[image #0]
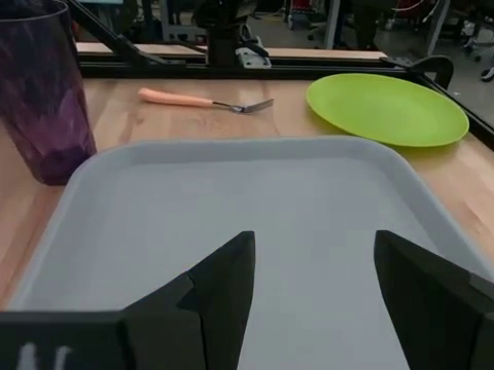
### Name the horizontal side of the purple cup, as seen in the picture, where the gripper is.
right

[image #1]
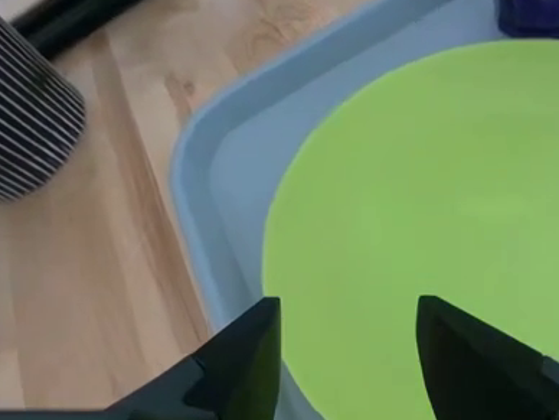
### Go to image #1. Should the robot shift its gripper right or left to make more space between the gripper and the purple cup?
left

